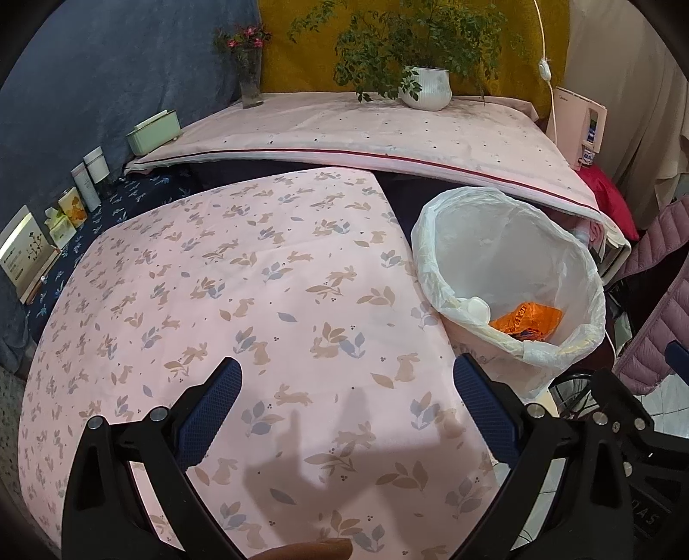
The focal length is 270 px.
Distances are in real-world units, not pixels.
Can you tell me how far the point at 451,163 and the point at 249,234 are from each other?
0.33 metres

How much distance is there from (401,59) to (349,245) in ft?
2.37

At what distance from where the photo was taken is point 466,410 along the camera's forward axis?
0.16m

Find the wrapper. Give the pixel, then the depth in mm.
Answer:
(528,321), 305 mm

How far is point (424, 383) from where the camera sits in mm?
184

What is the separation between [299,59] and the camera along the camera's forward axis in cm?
85.3

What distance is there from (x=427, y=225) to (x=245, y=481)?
0.30 metres

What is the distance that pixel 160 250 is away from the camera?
0.33 m

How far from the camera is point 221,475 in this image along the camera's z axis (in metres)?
0.14

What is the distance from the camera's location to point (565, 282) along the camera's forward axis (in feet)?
0.90

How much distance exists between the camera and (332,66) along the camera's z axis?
33.21 inches

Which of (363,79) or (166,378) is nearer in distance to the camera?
(166,378)

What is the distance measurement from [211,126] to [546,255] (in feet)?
3.38

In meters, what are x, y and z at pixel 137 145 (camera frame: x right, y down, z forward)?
(-0.725, -0.468, 0.617)

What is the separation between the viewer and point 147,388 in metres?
0.19

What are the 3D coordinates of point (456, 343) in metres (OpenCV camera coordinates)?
(0.103, 0.060, 0.226)

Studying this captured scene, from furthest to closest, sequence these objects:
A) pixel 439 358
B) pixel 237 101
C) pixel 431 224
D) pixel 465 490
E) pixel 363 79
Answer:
pixel 237 101 > pixel 363 79 > pixel 431 224 > pixel 439 358 > pixel 465 490

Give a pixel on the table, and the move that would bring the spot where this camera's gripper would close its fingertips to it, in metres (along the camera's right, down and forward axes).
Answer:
(215, 302), offset (-0.137, -0.011, 0.127)

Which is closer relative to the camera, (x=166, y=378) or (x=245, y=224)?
(x=166, y=378)
